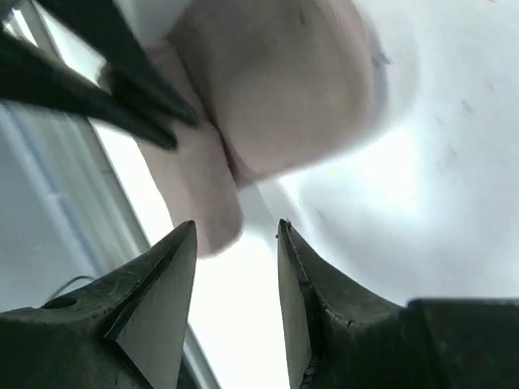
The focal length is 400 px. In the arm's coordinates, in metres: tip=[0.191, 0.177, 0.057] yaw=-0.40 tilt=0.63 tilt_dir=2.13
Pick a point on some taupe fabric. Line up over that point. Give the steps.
Taupe fabric: at (269, 45)
Spot straight below the gripper: (294, 175)
Gap right in the picture ≈ -0.006 m
Gap up in the picture ≈ 0.060 m
Picture right, in the arm's axes = (cos(yaw), sin(yaw)) = (cos(-0.40), sin(-0.40)) = (0.921, -0.389)
Picture up, in the arm's axes = (-sin(yaw), cos(yaw)) = (0.389, 0.921)
Move = gap right · picture right + gap up · picture up = -0.006 · (0.921, -0.389) + 0.060 · (0.389, 0.921) = (0.018, 0.058) m
Target = tip + move = (0.191, 0.177) + (0.018, 0.058) = (0.209, 0.235) m
Distance to move = √(0.018² + 0.058²) = 0.061 m
Already lined up (within 0.02 m)? 0.061 ≥ 0.02, so no
